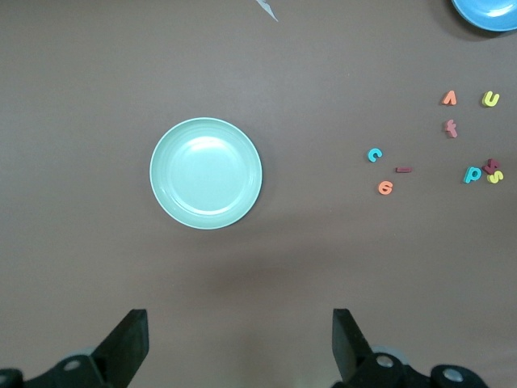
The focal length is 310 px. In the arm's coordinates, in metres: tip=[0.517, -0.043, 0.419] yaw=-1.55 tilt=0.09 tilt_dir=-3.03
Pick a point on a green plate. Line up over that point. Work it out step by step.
Green plate: pixel (205, 173)
Where the gripper would land: (253, 191)
Offset right in the image ≈ -0.085 m
Offset up in the image ≈ 0.034 m
Image right, in the arm's axes = (cos(yaw), sin(yaw)) = (cos(-1.55), sin(-1.55)) = (0.021, -1.000)
Image up, in the arm's axes = (-sin(yaw), cos(yaw)) = (1.000, 0.021)
Move = offset right × image right + offset up × image up = -0.085 × (0.021, -1.000) + 0.034 × (1.000, 0.021) = (0.032, 0.086) m
Target = tip + move = (0.517, -0.043) + (0.032, 0.086) = (0.549, 0.043) m
Distance to move = √(0.032² + 0.086²) = 0.092 m
Lined up before moving (within 0.02 m)? 0.092 ≥ 0.02, so no
